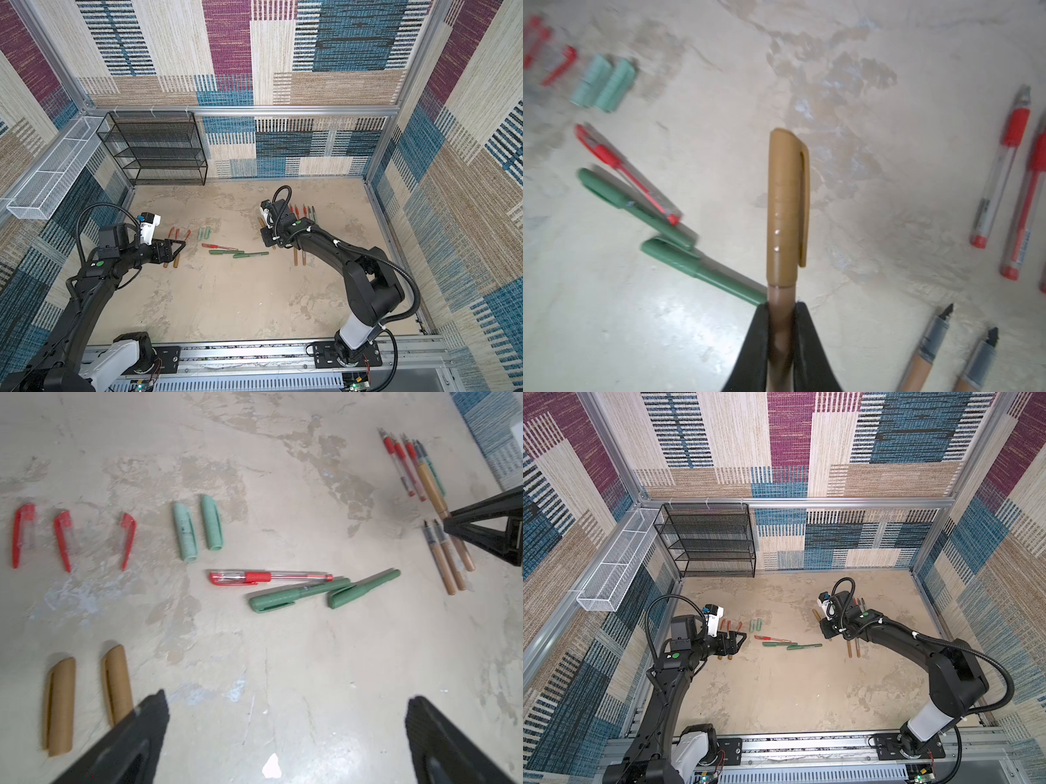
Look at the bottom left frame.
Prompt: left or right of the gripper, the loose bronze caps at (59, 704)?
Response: Left.

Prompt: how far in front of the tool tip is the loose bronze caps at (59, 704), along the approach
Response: 71 mm.

